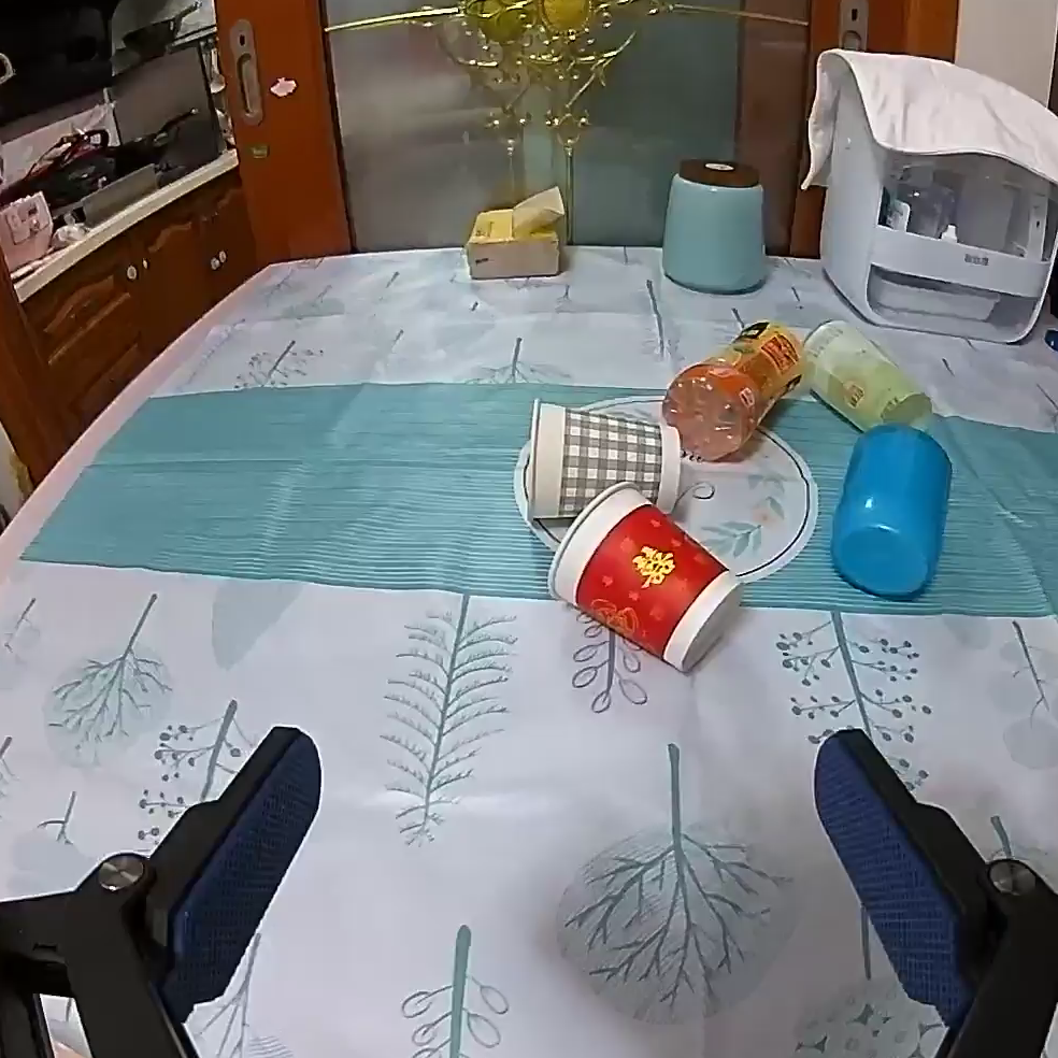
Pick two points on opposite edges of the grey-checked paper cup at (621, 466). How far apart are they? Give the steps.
Physical span: about 8.6 cm
Edge pixels: (528, 458), (680, 472)
Span in the image = sqrt((680 - 528)^2 + (472 - 458)^2) = 153 px
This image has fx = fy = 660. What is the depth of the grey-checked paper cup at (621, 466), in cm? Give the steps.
Distance = focal length * physical span / span in the image = 660 * 8.6 / 153 = 37.1 cm
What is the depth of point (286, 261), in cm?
82.6
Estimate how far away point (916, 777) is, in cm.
27.5
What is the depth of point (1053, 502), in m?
0.417
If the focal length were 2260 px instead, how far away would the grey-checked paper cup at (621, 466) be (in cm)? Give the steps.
Distance = focal length * physical span / span in the image = 2260 * 8.6 / 153 = 127.0 cm
